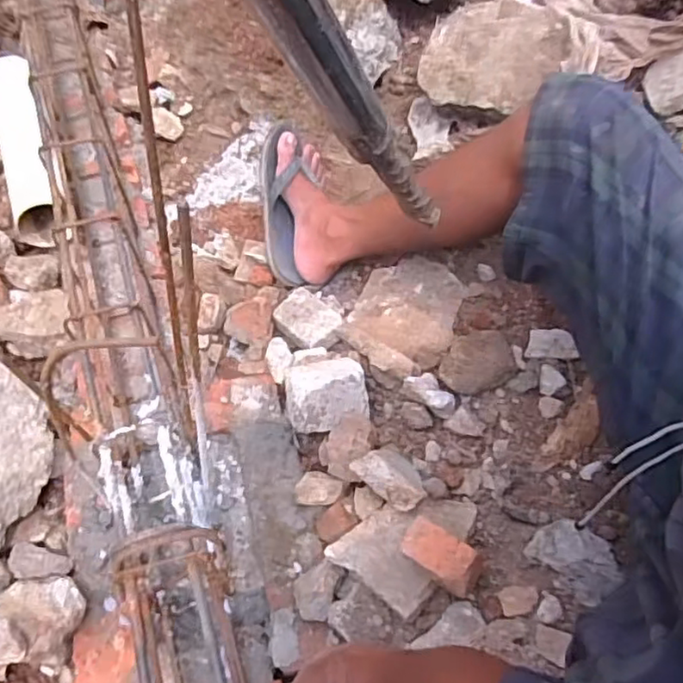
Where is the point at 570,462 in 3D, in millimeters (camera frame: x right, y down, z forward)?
(273, 145, 754)

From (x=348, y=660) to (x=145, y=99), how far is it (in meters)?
0.479

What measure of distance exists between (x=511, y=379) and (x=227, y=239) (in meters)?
0.514

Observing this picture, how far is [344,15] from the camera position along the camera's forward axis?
37.78 inches

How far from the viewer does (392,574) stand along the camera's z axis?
69.7 cm

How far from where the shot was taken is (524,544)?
0.709 metres

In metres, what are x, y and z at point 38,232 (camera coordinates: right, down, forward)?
(-0.464, -0.164, 0.977)

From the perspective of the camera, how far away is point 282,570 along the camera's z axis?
0.757 meters

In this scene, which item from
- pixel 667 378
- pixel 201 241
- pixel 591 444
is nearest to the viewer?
pixel 667 378

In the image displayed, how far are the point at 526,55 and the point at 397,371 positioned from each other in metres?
0.440

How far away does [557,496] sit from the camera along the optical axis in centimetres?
73.9

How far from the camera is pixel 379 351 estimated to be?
0.872 m

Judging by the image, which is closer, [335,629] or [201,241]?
[335,629]

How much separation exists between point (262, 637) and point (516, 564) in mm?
312

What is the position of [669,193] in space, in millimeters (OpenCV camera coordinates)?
(308, -137, 618)

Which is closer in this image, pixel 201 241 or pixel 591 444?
pixel 591 444

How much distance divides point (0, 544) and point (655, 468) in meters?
0.701

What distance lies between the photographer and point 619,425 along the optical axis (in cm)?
57.9

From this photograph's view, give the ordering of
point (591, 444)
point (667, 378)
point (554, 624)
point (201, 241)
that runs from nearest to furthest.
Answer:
point (667, 378) < point (554, 624) < point (591, 444) < point (201, 241)

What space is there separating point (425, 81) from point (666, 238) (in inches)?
17.29

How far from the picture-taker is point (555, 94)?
2.245 feet

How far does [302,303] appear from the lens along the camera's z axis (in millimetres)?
953

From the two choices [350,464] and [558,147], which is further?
[350,464]
